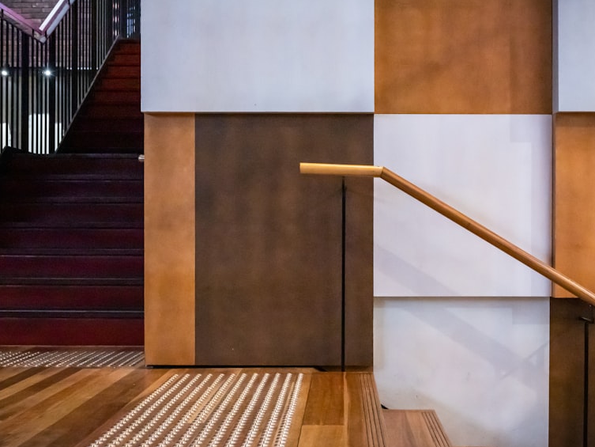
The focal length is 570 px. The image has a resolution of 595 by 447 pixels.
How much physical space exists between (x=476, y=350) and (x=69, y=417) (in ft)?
5.42

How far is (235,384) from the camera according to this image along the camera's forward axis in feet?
7.23

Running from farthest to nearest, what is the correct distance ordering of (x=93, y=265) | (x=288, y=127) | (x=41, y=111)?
(x=41, y=111), (x=93, y=265), (x=288, y=127)

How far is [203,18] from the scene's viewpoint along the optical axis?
2.35 meters

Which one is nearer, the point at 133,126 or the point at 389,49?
the point at 389,49

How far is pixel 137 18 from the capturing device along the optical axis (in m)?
7.22

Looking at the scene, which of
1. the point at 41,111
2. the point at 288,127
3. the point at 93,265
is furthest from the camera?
the point at 41,111

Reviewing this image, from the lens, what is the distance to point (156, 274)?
8.01 ft

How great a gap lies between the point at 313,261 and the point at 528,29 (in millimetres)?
1349

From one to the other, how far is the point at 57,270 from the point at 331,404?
2023 millimetres

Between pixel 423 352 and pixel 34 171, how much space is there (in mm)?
3040

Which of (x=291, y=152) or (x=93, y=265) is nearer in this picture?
(x=291, y=152)

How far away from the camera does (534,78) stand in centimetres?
242

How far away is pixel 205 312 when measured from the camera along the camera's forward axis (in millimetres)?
2445

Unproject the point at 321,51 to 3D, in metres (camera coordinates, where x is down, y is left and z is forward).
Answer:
(-0.71, -0.10, 2.35)

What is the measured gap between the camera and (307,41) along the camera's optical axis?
235 centimetres

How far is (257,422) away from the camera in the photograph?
179cm

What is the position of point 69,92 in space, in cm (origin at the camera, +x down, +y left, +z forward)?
(-119, 207, 517)

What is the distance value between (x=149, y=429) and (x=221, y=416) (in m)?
0.23

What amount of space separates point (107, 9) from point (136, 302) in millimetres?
4195

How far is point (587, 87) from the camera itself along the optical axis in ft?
7.64

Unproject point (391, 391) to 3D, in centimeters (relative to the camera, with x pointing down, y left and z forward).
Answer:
(73, -41, 250)

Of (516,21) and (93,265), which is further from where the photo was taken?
(93,265)
